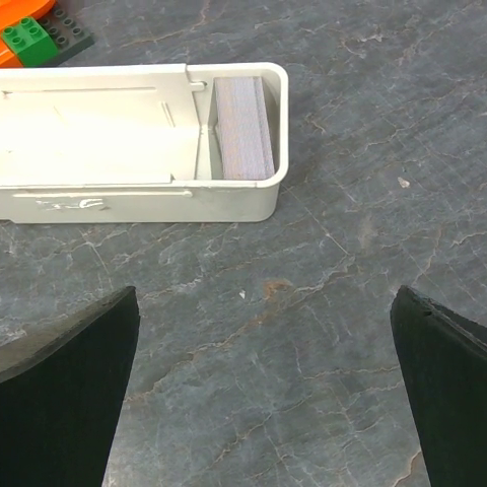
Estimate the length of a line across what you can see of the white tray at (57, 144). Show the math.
Physical span ≈ 10.6 cm
Opposite edges: (74, 68), (75, 221)
Span in the image = √((75 − 74)² + (221 − 68)²) = 153 px
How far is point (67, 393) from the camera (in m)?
0.096
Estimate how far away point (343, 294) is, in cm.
29.2
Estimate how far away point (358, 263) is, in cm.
30.1
